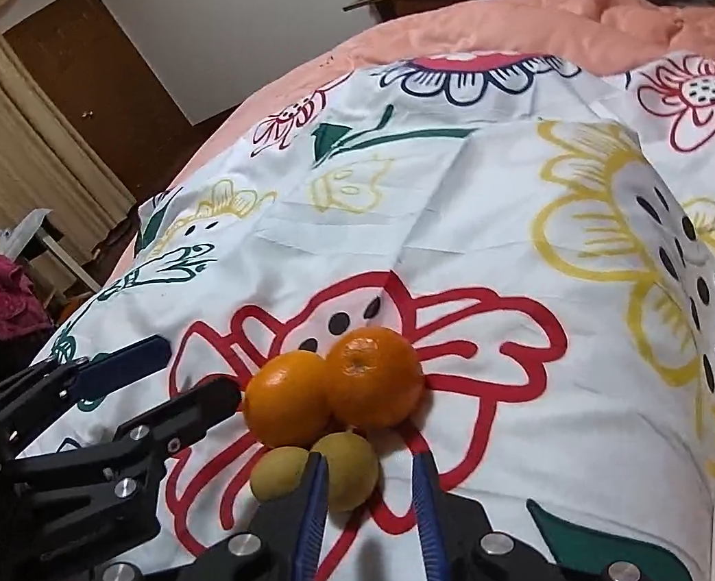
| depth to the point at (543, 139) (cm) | 23.7 |
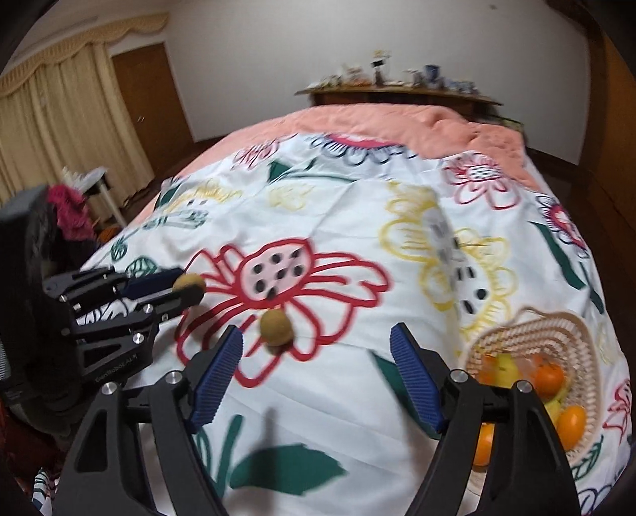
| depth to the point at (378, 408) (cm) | 12.4 |
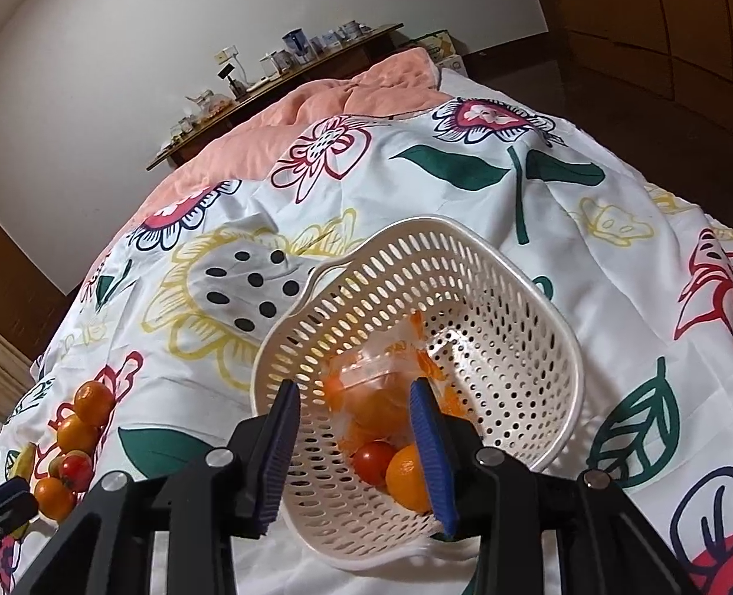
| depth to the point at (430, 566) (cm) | 13.4 |
